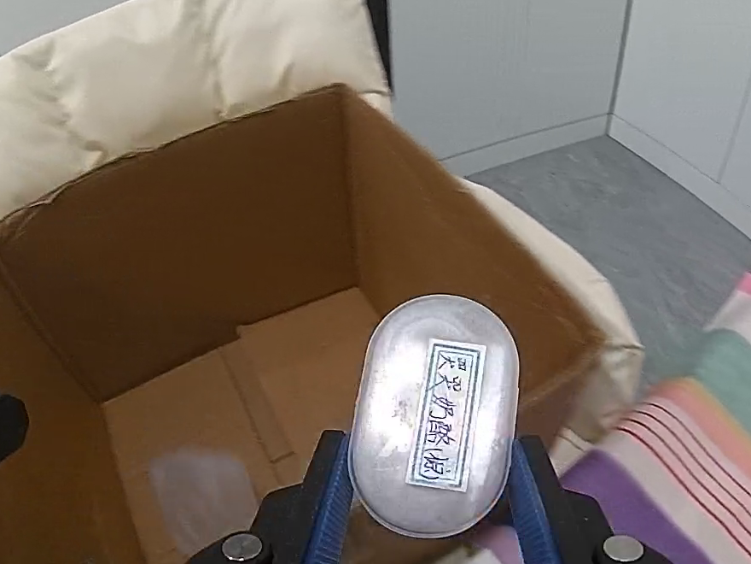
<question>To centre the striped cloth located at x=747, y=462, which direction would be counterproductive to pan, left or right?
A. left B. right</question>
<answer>A</answer>
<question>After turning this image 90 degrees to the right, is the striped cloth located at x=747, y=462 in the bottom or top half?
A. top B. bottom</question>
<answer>B</answer>
